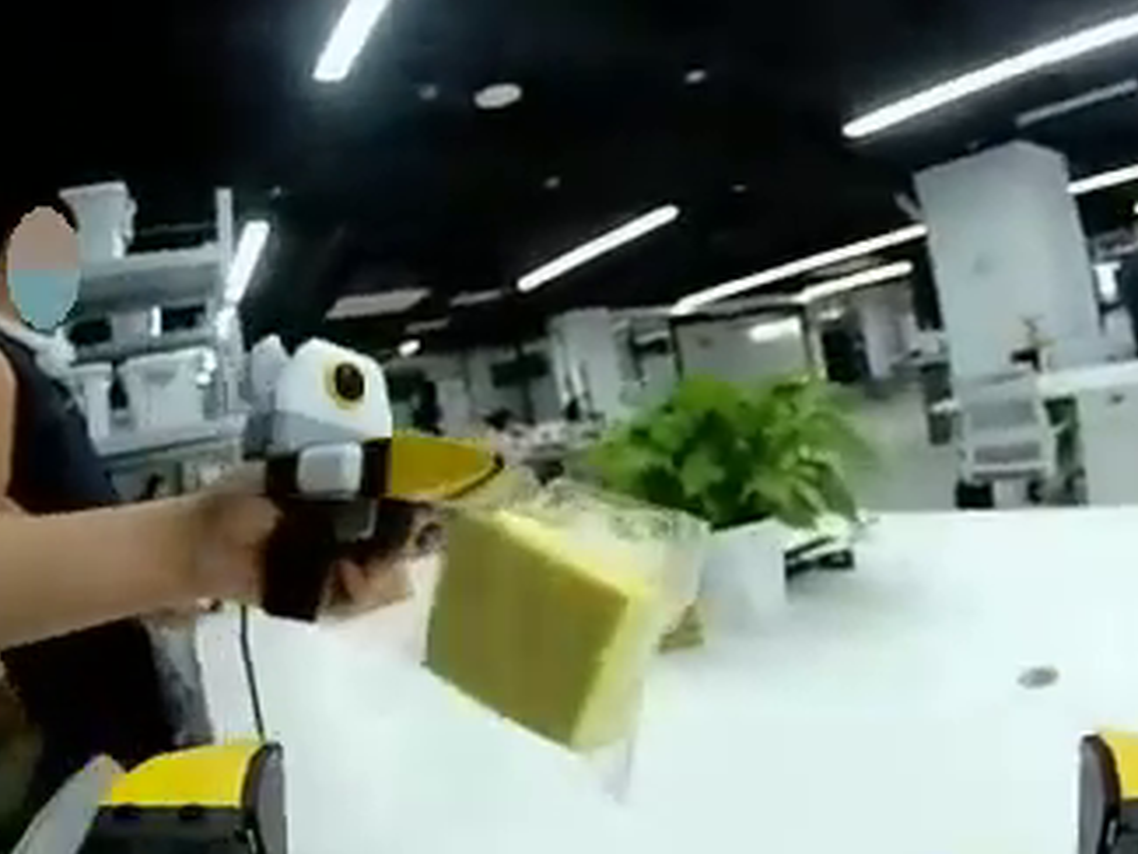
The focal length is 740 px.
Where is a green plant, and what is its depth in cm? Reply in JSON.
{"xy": [723, 453], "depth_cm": 87.7}
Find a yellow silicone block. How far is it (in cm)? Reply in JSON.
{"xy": [537, 610], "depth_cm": 25.3}
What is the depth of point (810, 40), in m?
3.414
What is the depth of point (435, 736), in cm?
70.8
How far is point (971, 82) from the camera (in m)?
3.641
